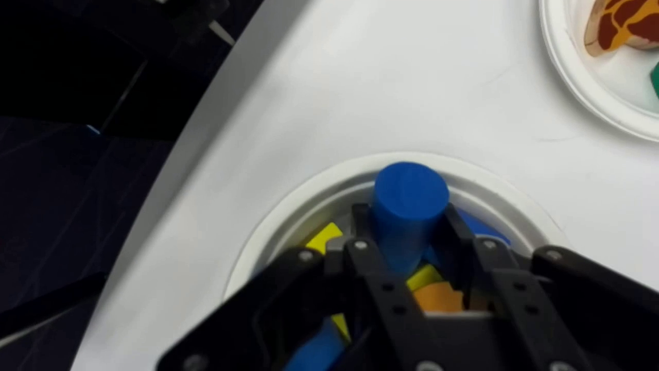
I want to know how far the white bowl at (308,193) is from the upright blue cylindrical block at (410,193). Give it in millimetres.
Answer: 58
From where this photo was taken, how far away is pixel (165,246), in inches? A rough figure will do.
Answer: 9
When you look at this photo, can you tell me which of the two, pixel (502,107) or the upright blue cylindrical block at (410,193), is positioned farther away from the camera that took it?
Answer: pixel (502,107)
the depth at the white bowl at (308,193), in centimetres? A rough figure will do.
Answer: 19
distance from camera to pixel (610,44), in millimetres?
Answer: 194
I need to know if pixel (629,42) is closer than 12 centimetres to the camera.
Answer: Nope
